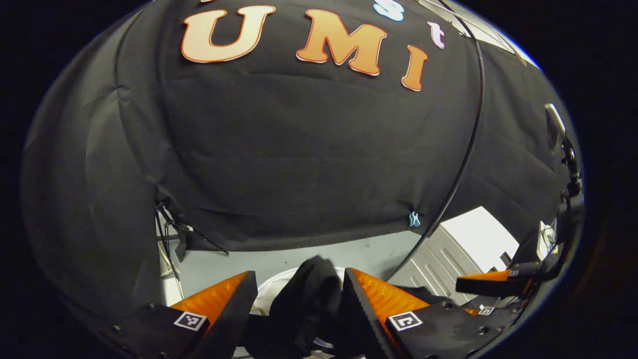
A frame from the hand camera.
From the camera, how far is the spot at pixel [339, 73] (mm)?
The camera is separated from the spot at pixel [339, 73] by 591 mm.
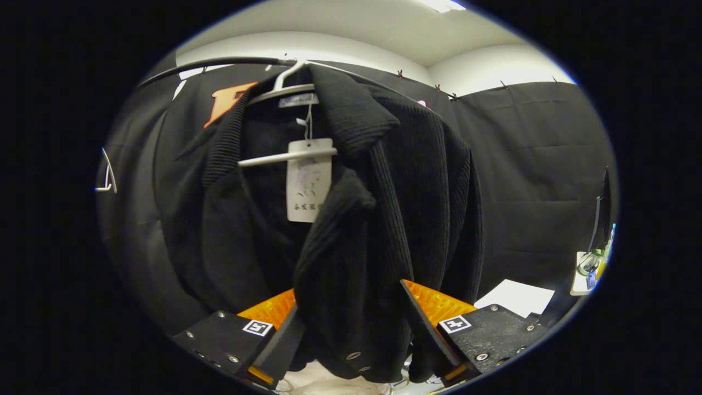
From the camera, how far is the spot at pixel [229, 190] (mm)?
The camera is separated from the spot at pixel [229, 190] by 148 mm.
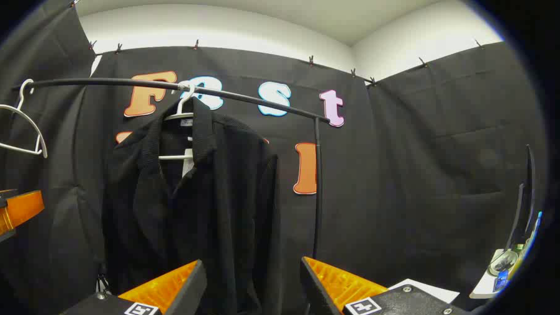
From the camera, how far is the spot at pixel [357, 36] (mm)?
The camera is separated from the spot at pixel [357, 36] by 2058 mm.
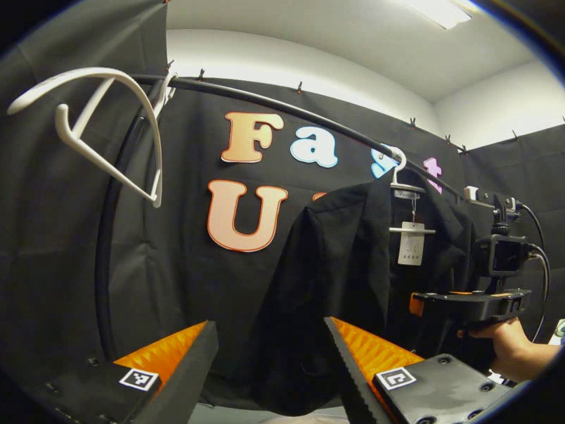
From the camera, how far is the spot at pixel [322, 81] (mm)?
The camera is separated from the spot at pixel [322, 81] by 1571 mm.
